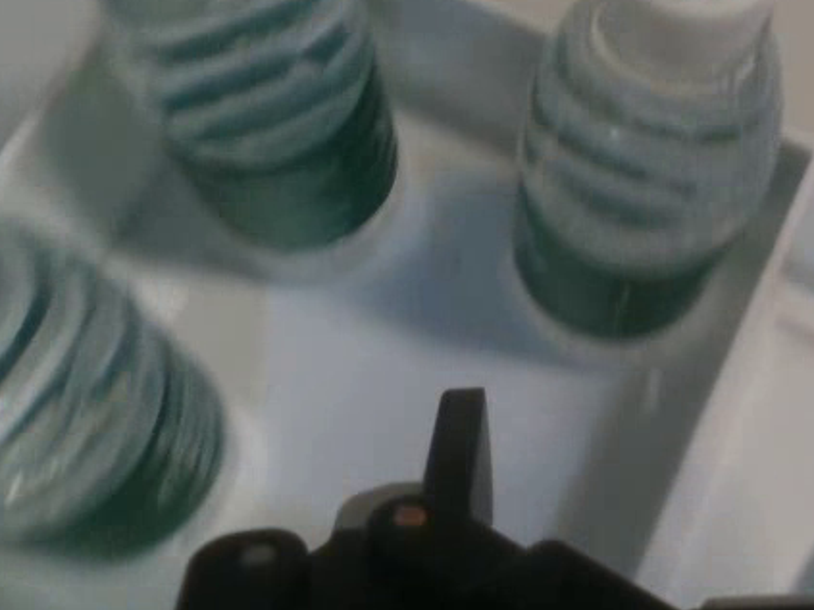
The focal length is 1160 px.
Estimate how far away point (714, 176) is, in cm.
25.5
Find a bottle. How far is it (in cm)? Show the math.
Location: (655, 120)
Edge pixels: (532, 89), (780, 120)
Apparent span = √((780 - 532)² + (120 - 89)²) = 250 px
Actual span ≈ 5.5 cm
Distance = focal length × actual span / apparent span = 1160 × 5.5 / 250 = 25.5 cm
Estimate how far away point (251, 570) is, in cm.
11.3
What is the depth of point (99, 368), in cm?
24.2
